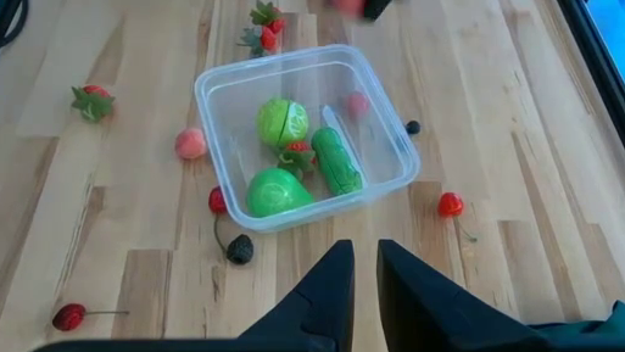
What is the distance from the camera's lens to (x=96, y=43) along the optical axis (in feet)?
1.542

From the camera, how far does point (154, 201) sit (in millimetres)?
381

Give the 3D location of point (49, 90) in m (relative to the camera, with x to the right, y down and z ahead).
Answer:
(-0.281, -0.091, 0.434)

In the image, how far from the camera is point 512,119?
45.9cm

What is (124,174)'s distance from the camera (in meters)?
0.392

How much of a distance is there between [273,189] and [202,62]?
201 millimetres

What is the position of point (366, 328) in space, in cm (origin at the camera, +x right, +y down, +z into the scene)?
(4.7, 13.3, 33.9)

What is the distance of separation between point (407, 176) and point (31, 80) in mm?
411

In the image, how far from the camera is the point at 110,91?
0.439 meters

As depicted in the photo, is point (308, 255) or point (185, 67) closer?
point (308, 255)

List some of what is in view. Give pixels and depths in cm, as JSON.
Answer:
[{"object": "pink ball", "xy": [189, 143], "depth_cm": 39.9}]

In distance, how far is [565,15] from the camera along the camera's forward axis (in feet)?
1.853

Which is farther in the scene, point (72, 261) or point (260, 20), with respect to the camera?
point (260, 20)

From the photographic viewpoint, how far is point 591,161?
1.444 feet

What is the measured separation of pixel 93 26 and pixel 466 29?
0.468m

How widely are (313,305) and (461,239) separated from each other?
0.351 meters

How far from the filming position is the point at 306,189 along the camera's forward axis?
15.57 inches

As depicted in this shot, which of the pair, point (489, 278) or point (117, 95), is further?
point (117, 95)
